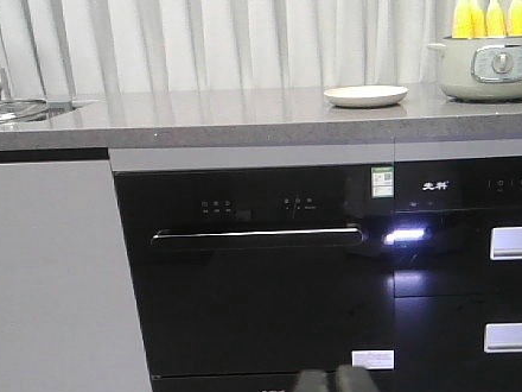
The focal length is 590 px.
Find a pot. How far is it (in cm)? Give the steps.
Location: (481, 68)
Edge pixels: (496, 38), (500, 98)
Size in the image = √((500 − 496)² + (98 − 38)²) = 60 px
Physical size ≈ 12.1 cm
Distance from the camera = focal length × physical size ÷ size in the image = 590 × 12.1 ÷ 60 = 119.0 cm
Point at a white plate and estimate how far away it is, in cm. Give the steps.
Location: (357, 100)
Edge pixels: (326, 96), (403, 96)
Size in the image = 403 − 326 = 77 px
Physical size ≈ 17.0 cm
Distance from the camera = focal length × physical size ÷ size in the image = 590 × 17.0 ÷ 77 = 130.3 cm
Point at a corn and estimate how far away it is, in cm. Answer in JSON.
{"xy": [521, 30], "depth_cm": 132.9}
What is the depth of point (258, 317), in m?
1.336
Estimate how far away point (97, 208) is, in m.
1.233
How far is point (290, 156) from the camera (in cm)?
119.8
